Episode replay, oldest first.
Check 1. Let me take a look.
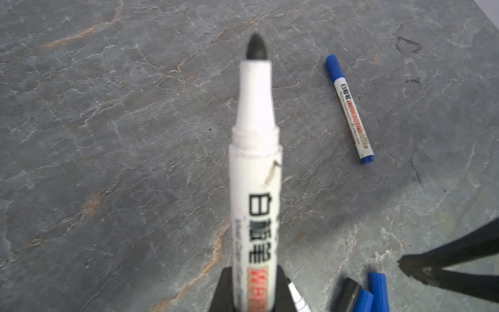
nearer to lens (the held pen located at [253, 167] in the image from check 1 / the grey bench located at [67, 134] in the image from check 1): The held pen.
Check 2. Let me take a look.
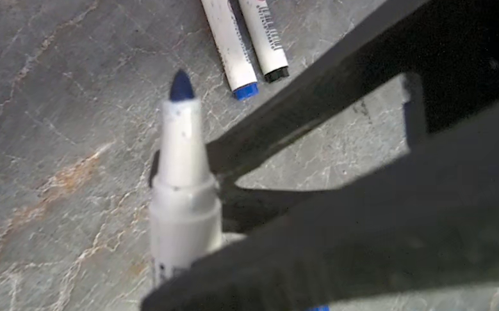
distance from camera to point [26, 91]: 7 inches.
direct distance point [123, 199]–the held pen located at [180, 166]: 5 inches.
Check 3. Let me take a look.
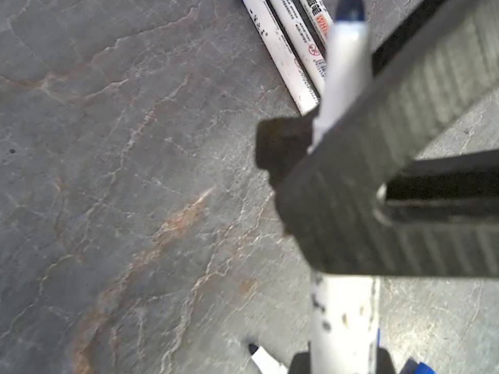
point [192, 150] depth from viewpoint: 9 inches.
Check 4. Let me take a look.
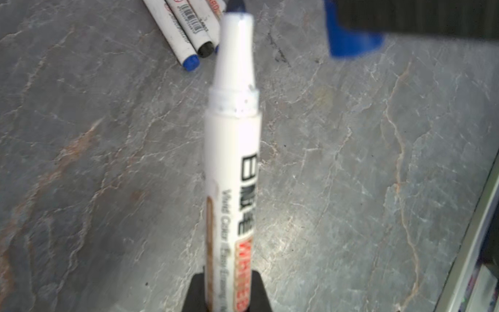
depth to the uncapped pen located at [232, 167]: 2 inches.
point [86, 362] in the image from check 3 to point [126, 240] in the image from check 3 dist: 2 inches.
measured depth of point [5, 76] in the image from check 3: 9 inches.
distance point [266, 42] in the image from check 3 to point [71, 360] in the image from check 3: 8 inches.
